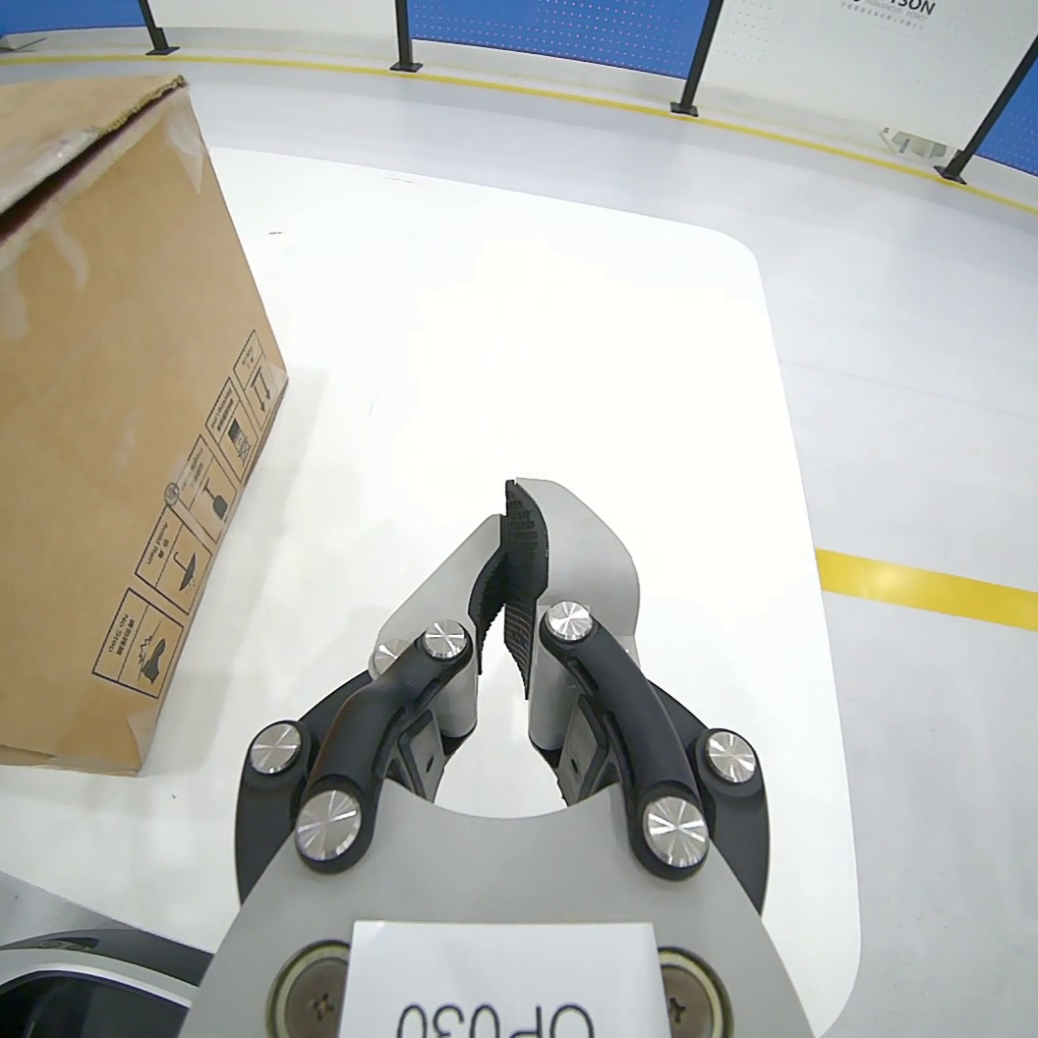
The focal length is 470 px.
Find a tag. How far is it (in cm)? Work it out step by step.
Pixel: (415, 978)
Edge pixels: (347, 979), (661, 979)
Size in pixels = 661 − 347 = 314 px
Physical size ≈ 3.2 cm
Distance = focal length × physical size / size in pixels = 470 × 3.2 / 314 = 4.8 cm
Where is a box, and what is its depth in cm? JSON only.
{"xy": [104, 376], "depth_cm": 15.9}
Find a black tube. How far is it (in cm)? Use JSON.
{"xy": [952, 171], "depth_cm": 213.2}
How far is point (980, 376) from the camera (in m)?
1.34
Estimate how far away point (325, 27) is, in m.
2.16
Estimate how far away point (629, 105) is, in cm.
215.0
